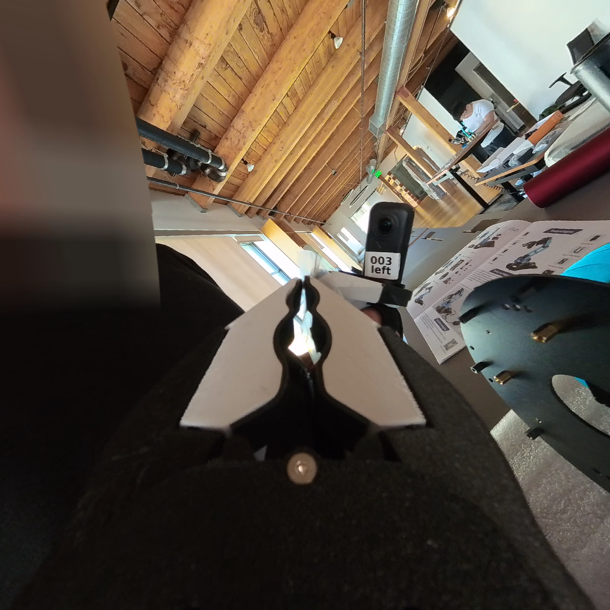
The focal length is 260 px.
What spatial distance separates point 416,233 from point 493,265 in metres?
4.100

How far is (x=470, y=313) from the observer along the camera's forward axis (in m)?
0.173

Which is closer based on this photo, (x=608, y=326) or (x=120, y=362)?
(x=608, y=326)

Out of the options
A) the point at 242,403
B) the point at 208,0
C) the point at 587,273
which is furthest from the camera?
the point at 208,0

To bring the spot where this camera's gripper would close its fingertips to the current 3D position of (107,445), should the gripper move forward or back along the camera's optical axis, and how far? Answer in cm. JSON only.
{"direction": "back", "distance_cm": 9.3}

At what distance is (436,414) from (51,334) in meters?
0.233

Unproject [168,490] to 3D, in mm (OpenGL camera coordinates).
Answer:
(-26, -35, -48)

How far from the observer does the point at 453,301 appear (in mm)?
504

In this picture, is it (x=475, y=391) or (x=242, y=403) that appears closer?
(x=242, y=403)

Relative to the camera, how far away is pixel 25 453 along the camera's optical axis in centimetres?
13.8

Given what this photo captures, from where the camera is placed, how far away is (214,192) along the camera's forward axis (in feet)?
11.687

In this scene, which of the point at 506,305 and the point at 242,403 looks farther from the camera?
the point at 506,305

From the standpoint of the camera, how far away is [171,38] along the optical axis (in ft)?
6.721

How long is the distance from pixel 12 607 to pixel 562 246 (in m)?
0.554

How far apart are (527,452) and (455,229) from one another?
109.10 inches

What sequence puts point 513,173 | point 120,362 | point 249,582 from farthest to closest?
point 513,173 → point 120,362 → point 249,582

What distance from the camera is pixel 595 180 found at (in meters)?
0.433

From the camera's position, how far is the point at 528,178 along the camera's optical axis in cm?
295.9

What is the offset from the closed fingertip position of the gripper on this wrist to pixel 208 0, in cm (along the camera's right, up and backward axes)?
(-72.9, 228.8, -178.4)

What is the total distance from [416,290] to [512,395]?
0.567 m

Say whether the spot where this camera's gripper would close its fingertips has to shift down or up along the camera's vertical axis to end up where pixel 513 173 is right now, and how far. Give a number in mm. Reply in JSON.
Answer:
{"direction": "up", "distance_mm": 1257}

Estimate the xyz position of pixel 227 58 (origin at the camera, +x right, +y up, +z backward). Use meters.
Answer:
(-0.769, 2.439, -2.534)

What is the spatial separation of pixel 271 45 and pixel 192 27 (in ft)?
3.928

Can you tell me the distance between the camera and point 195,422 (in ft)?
0.211

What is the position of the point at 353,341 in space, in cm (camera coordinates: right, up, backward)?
(1.7, -1.3, -8.9)

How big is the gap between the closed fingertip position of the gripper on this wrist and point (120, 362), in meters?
0.155

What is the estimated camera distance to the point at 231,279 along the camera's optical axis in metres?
3.005
